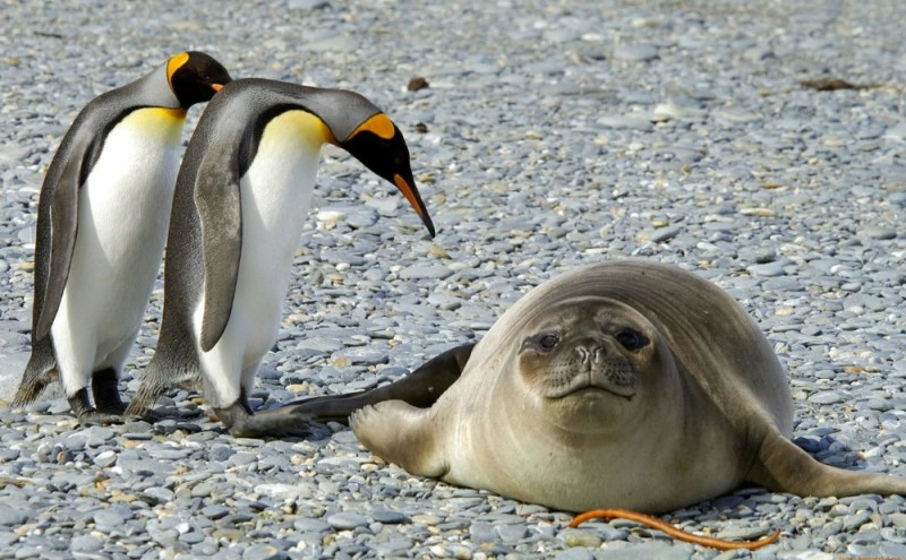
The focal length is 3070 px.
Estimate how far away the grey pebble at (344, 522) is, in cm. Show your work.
Opposite edges: (327, 522), (367, 519)
Physical size ~ 10.3 cm
Size in pixels = sqrt((367 - 327)**2 + (522 - 519)**2) = 40 px
Depth = focal length * physical size / size in pixels = 3070 * 10.3 / 40 = 790.5 cm
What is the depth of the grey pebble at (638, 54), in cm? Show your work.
Opposite edges: (613, 53), (658, 53)
Physical size ~ 34.5 cm
Size in pixels = 658 - 613 = 45 px
Depth = focal length * physical size / size in pixels = 3070 * 34.5 / 45 = 2353.7 cm
